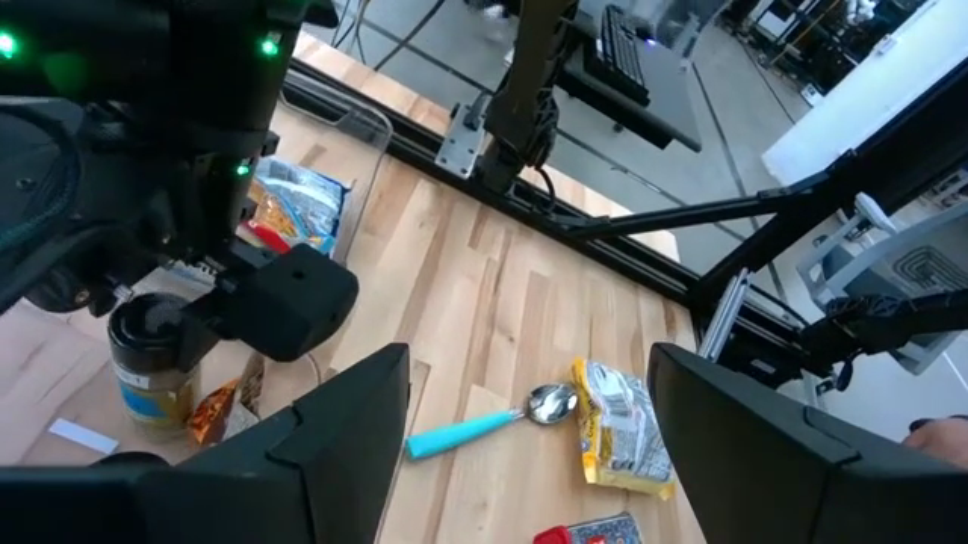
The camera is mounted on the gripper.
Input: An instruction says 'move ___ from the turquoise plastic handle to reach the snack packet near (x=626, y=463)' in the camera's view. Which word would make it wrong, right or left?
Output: left
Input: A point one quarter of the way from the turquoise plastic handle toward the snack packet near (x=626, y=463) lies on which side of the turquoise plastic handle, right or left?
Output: right
